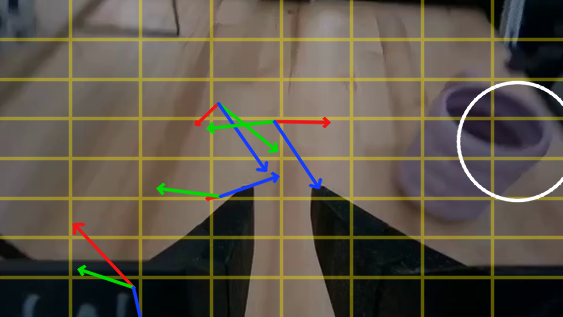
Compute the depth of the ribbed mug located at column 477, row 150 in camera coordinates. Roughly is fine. 234 mm
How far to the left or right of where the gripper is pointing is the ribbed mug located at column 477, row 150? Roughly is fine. 152 mm to the right
